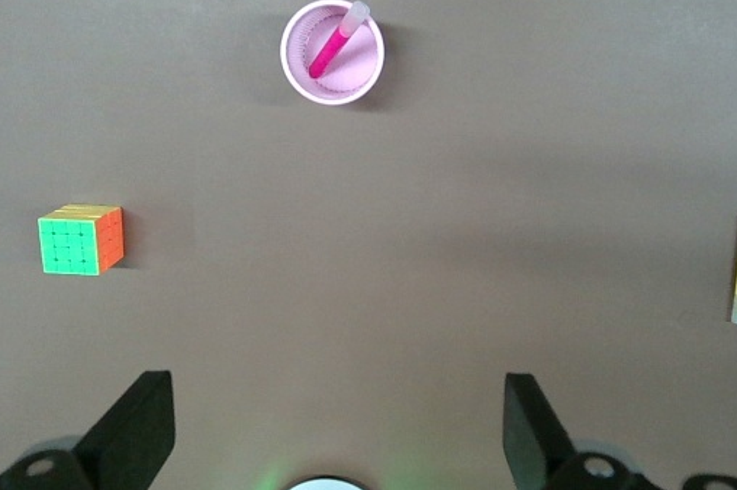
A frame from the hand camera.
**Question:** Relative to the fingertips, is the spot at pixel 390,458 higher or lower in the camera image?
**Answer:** Lower

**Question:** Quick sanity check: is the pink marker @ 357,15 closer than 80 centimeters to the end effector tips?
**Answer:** Yep

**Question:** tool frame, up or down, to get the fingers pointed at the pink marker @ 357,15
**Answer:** Up

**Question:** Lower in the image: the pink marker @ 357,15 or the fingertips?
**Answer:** The fingertips

